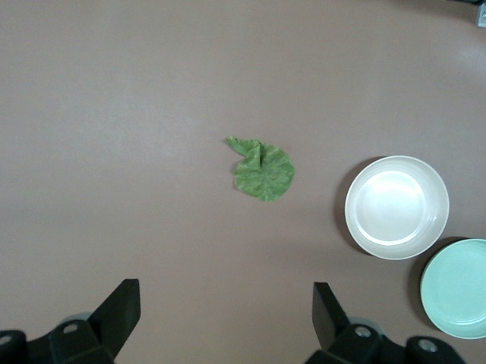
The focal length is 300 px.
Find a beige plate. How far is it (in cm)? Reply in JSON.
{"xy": [397, 206], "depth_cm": 56.8}
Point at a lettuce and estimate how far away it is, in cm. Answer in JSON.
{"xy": [263, 172], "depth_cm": 55.8}
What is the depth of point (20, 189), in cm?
56.1
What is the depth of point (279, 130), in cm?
56.2
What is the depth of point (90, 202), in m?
0.565
